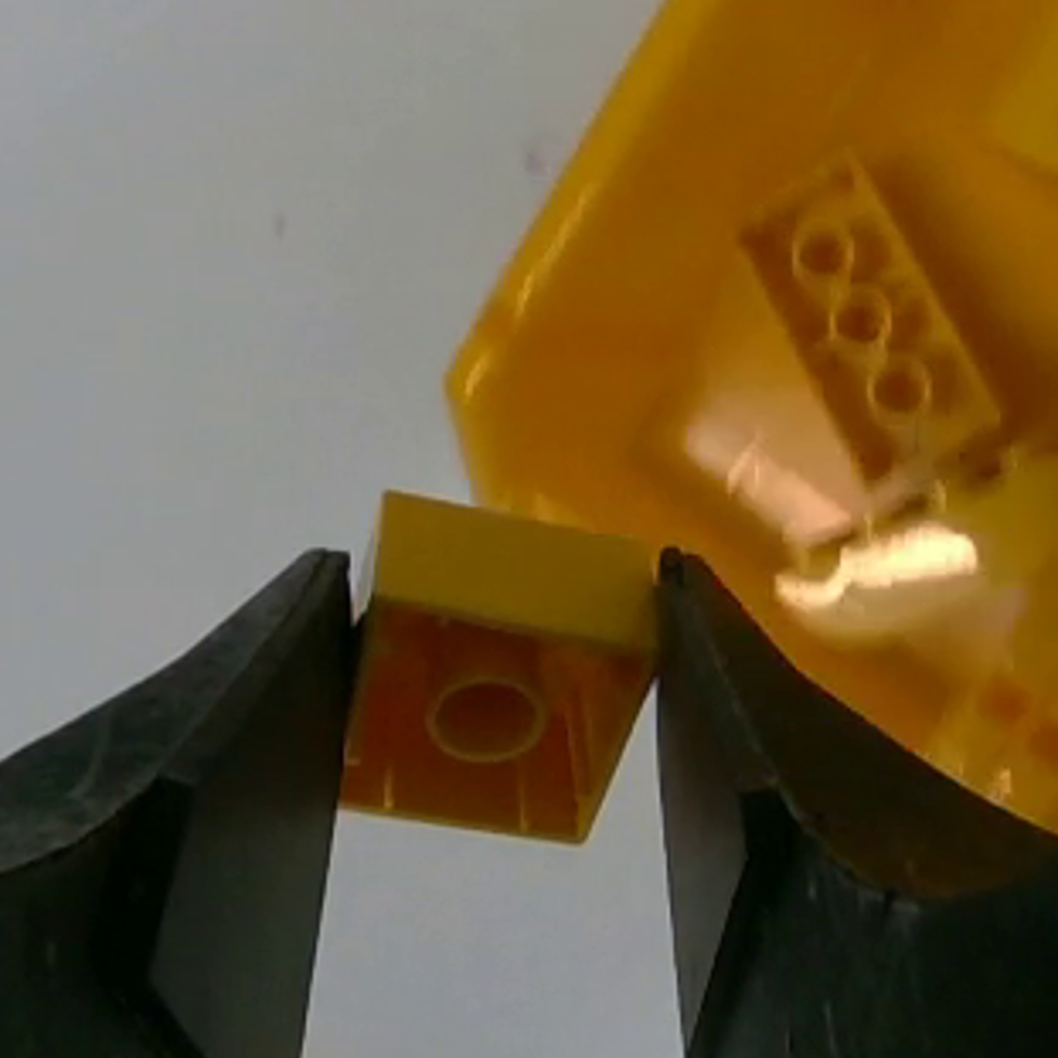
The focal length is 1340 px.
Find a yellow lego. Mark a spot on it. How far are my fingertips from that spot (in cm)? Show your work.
Where the fingertips would meet: at (501, 587), depth ≈ 14.9 cm
Yellow lego: at (505, 661), depth ≈ 14.4 cm
Ahead = object depth − fingertip depth = 14.4 − 14.9 = -0.5 cm
Right of the fingertips ≈ 0.1 cm
Down from the fingertips ≈ 0.7 cm
Distance = √(ahead² + right² + down²) = √((-0.5)² + 0.1² + 0.7²) = 0.9 cm
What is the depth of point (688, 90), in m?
0.236
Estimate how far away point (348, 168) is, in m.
0.362
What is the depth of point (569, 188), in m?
0.243
